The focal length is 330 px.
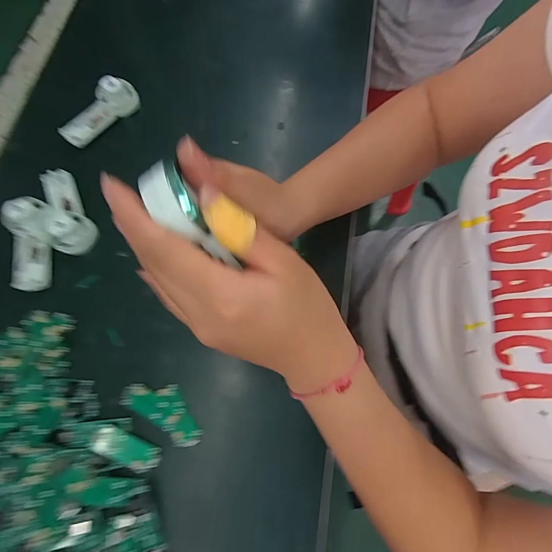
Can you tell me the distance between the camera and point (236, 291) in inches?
5.86

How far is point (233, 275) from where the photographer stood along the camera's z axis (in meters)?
0.151

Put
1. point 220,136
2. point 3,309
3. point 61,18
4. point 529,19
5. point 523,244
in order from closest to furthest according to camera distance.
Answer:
point 523,244 < point 529,19 < point 3,309 < point 220,136 < point 61,18

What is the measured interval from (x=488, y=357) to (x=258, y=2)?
1.873 feet

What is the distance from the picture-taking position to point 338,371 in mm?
181

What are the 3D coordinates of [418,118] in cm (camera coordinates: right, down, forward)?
(12.3, -13.6, 28.5)

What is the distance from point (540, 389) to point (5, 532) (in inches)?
13.83

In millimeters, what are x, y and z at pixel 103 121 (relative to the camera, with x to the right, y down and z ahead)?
(-196, -175, 375)

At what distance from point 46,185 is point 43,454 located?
0.251 meters

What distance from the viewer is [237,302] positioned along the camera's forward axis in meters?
0.148

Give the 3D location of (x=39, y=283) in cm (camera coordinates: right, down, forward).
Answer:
(-22.2, 0.7, 31.0)

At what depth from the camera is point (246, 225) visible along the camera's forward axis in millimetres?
154

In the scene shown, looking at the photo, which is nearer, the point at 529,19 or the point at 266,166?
the point at 529,19

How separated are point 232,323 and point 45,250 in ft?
0.899

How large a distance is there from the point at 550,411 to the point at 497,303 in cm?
5.6

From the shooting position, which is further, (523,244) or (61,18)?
(61,18)

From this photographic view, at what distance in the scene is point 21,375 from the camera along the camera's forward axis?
0.281 meters

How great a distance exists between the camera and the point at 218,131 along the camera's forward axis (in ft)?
1.225

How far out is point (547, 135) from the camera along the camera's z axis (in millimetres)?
177

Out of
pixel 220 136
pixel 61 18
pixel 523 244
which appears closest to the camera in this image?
pixel 523 244

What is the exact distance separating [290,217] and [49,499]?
268mm

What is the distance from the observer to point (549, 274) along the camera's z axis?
16.5 centimetres

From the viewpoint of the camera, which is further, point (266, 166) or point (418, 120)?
point (266, 166)
